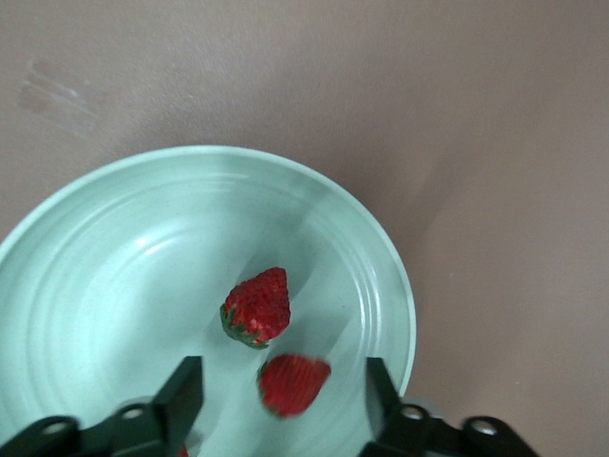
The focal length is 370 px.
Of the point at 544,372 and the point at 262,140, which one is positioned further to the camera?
the point at 544,372

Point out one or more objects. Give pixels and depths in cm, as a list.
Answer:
- blurred strawberry (293, 383): 18.6 cm
- plate (114, 239): 16.7 cm

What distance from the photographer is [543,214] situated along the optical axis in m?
0.225

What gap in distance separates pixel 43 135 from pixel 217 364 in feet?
0.436

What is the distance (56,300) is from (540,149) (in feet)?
0.878

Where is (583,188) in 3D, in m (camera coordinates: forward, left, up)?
(0.228, -0.173, 0.027)

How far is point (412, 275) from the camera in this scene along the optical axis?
0.212 m

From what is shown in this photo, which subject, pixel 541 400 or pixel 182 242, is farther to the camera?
pixel 541 400

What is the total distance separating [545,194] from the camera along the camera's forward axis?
22.2 cm

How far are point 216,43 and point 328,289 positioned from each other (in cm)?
13.0

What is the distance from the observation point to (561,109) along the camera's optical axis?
214 mm

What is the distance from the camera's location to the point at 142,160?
15.1cm

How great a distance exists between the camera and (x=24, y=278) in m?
0.155

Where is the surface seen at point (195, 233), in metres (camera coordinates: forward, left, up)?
(0.175, 0.053, -0.001)

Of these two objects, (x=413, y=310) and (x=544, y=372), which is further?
(x=544, y=372)

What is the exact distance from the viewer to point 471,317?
227mm

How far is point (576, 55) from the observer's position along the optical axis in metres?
0.209

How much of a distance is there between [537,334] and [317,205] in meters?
0.180
